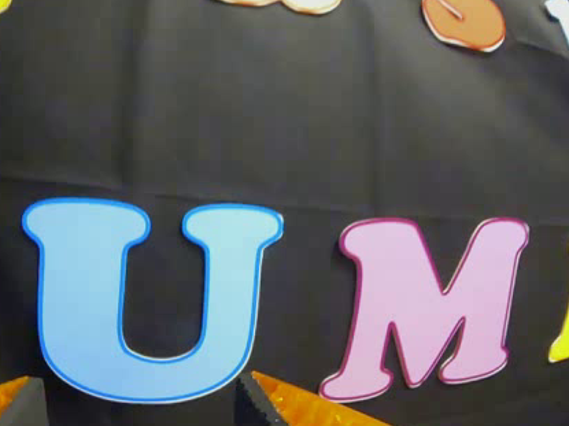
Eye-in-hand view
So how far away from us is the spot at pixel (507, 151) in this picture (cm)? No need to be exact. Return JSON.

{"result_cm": 68}

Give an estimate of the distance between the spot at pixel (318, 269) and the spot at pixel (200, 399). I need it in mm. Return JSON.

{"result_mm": 243}

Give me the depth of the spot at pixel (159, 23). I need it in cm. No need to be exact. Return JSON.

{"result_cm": 55}

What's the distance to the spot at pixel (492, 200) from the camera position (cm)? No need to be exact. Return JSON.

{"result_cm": 66}

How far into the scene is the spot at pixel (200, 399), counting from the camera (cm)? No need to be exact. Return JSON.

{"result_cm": 51}

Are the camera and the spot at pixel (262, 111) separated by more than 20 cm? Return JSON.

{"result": true}

